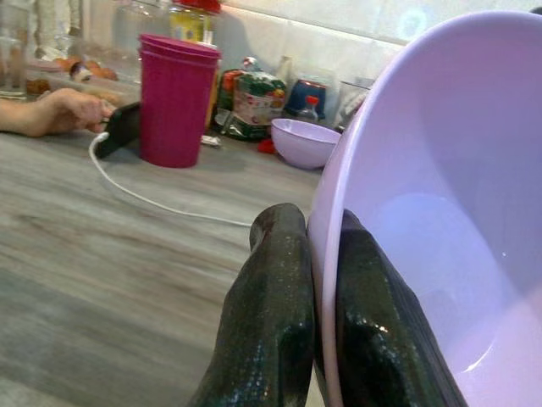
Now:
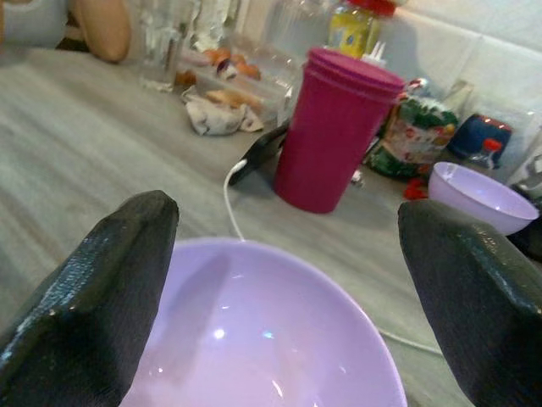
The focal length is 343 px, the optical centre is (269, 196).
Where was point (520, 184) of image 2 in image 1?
[339, 126]
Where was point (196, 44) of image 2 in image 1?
[44, 57]
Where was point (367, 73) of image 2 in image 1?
[191, 47]
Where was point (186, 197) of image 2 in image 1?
[58, 170]
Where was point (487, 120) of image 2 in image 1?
[307, 83]
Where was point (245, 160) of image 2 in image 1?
[107, 133]
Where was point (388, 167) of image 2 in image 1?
[242, 132]
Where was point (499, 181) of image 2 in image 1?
[324, 126]
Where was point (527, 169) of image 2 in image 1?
[340, 114]
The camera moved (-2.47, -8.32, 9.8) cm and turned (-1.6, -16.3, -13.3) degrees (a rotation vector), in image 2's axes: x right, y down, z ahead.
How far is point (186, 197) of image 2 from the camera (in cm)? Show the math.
Same point in image 1: (58, 170)
Lens distortion: small
Without the rotation = (58, 170) rotated by (1.6, 16.3, 13.3) degrees = (185, 132)
Shift in y = 132 − 197 = -65 px
Pixels from centre = 132 − 196 = -64 px
Depth = (focal length × move down − pixels from centre × move ahead) / shift = (343 × (-8.32) − (-64) × 9.8) / (-65) = (-2853.76 − (-627.2)) / (-65) = -2226.56 / (-65) = 34.3 cm
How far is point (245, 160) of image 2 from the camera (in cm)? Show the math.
Same point in image 1: (107, 133)
Lens distortion: small
Without the rotation = (107, 133) rotated by (1.6, 16.3, 13.3) degrees = (231, 106)
Shift in y = 106 − 160 = -54 px
Pixels from centre = 106 − 196 = -90 px
Depth = (focal length × move down − pixels from centre × move ahead) / shift = (343 × (-8.32) − (-90) × 9.8) / (-54) = (-2853.76 − (-882)) / (-54) = -1971.76 / (-54) = 36.5 cm
